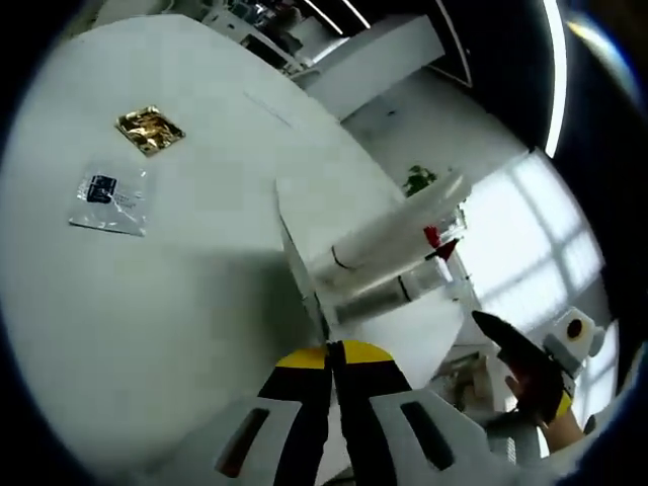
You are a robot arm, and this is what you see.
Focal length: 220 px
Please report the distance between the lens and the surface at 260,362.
0.131 meters, roughly.
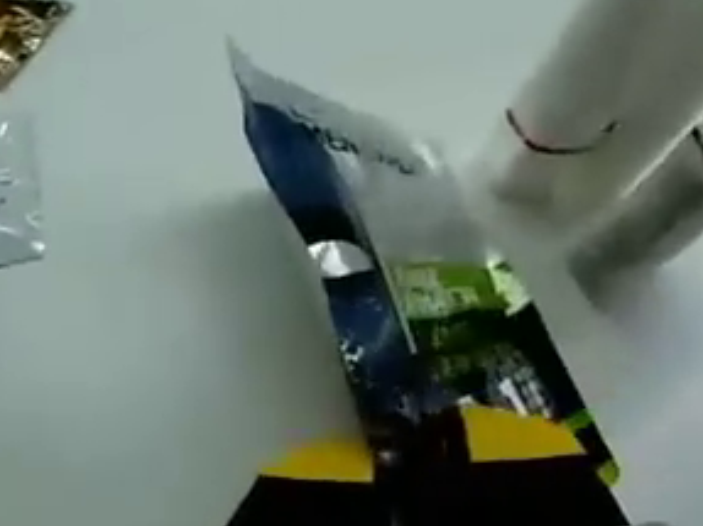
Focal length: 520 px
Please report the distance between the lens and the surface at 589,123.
0.174 meters, roughly.
